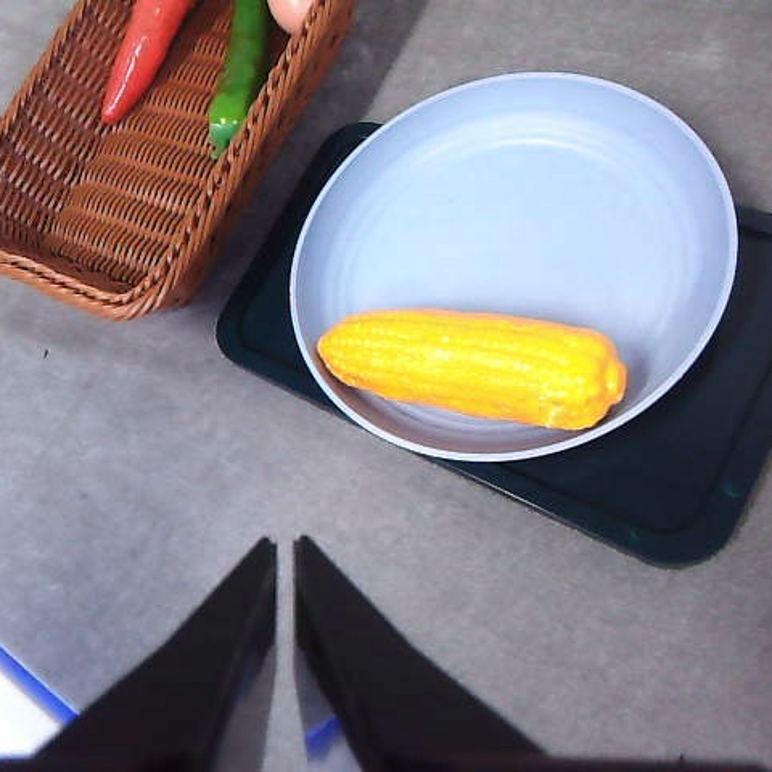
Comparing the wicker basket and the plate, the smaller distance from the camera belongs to the plate.
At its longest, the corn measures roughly 133 mm.
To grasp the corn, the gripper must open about 43 mm.
